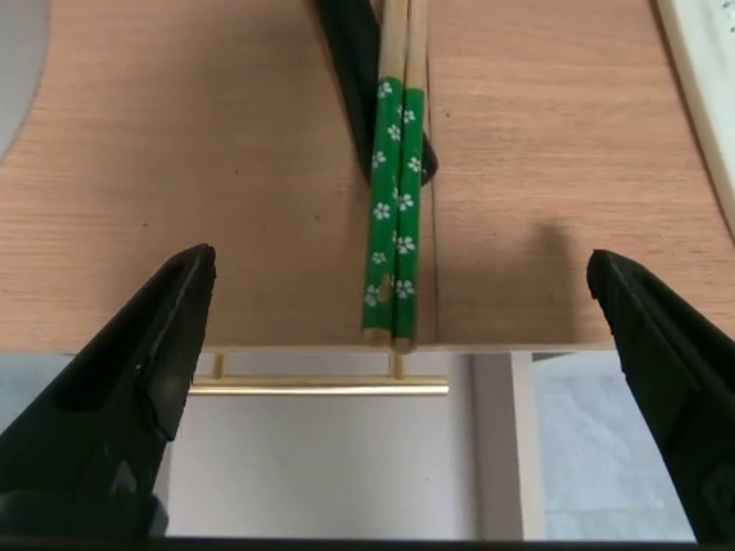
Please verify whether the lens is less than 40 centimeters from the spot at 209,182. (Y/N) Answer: Y
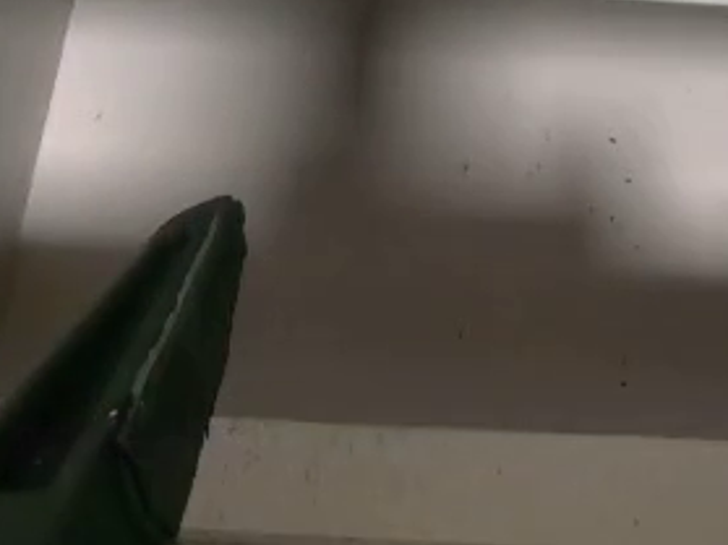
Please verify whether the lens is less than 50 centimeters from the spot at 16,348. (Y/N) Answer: Y
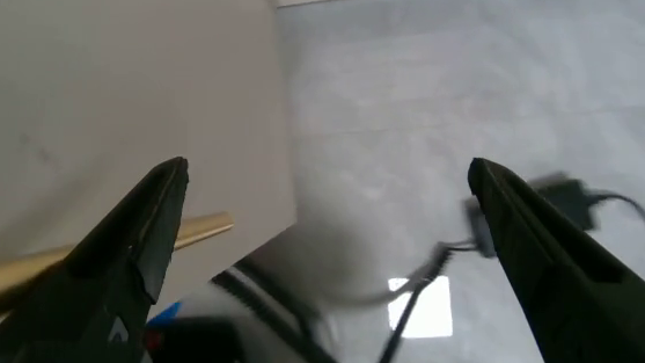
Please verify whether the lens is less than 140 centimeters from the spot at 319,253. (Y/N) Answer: Y
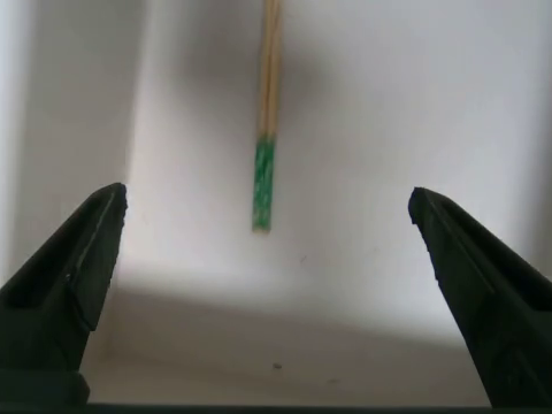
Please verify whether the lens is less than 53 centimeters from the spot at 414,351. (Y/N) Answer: Y
